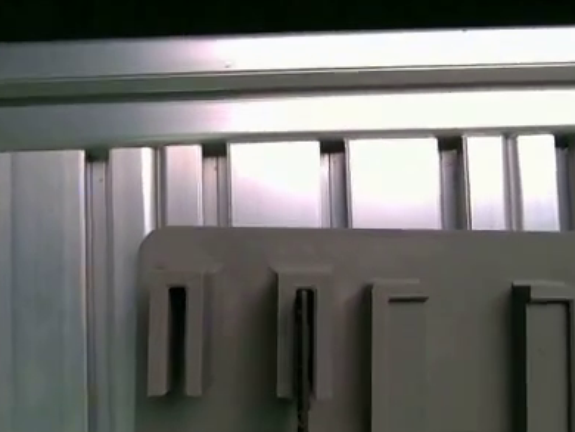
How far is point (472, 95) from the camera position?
0.20m

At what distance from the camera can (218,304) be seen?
0.18m

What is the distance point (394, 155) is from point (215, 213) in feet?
0.20

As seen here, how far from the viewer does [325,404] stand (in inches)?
7.19

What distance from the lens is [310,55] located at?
200 millimetres

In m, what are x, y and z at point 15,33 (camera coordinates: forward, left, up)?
(0.683, 0.320, 0.215)

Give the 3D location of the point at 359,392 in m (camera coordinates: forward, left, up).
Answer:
(0.183, -0.023, -0.056)

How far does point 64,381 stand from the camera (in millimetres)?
184

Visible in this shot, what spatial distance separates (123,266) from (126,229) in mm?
12

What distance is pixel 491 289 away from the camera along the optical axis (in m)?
0.19

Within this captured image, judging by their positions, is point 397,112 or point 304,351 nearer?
point 304,351

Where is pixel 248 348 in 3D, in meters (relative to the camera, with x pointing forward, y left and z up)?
(0.184, 0.012, -0.042)

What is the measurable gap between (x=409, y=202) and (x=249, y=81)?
0.219ft

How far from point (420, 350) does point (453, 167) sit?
64mm

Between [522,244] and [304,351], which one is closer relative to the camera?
[304,351]

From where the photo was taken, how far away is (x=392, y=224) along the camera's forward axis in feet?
0.64

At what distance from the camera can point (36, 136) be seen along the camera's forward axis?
0.633 feet

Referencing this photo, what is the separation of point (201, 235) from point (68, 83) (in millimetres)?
68

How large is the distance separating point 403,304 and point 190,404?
74 millimetres

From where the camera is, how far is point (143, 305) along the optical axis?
185 millimetres
